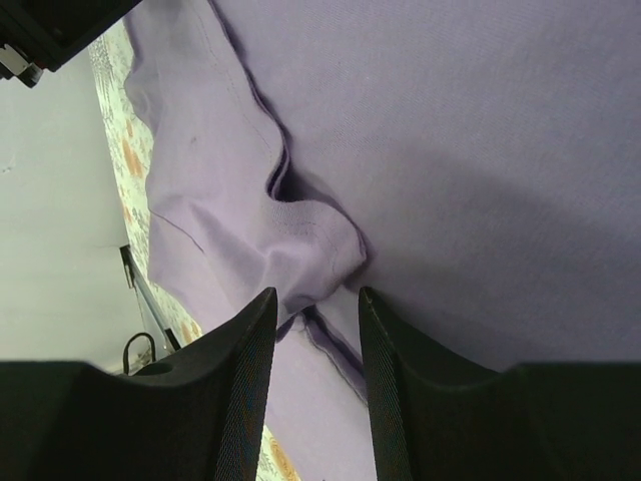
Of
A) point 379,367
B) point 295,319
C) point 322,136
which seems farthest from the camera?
point 295,319

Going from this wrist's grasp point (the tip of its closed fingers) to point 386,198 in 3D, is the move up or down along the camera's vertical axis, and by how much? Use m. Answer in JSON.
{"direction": "up", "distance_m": 0.034}

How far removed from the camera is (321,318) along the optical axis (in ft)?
0.604

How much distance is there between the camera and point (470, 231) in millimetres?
107

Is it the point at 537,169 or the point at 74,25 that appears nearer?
the point at 537,169

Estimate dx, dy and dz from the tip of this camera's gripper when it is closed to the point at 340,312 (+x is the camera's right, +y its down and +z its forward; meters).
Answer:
(0.010, 0.010, 0.021)

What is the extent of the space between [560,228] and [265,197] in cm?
11.6

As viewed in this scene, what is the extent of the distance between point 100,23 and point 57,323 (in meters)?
0.677

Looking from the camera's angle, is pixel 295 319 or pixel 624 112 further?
pixel 295 319

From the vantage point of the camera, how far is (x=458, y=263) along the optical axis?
113mm

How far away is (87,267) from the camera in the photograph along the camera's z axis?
66.7 cm

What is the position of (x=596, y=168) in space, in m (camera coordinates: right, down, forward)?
(0.056, -0.015, 0.078)

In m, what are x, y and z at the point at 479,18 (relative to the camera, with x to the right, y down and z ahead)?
(0.036, -0.052, 0.089)

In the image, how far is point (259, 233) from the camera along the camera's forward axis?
0.198 meters

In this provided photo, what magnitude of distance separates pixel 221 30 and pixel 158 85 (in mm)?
116

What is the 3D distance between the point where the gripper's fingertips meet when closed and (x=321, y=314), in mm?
37

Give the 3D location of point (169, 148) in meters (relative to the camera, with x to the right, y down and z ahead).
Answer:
(-0.107, -0.068, 0.279)

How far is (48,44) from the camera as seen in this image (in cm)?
15.9

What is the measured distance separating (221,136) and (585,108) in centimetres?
17.6

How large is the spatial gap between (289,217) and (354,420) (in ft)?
0.332

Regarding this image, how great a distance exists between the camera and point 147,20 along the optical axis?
26.2 cm

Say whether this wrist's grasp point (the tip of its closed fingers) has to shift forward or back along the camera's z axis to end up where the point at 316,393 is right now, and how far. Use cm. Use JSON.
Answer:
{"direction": "forward", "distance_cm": 6.2}

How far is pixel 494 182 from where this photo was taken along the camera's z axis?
0.097m

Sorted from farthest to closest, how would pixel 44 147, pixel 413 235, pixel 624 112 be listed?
pixel 44 147 > pixel 413 235 > pixel 624 112

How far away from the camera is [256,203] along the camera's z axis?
198 millimetres

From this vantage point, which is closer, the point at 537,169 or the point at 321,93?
the point at 537,169

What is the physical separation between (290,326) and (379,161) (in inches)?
3.63
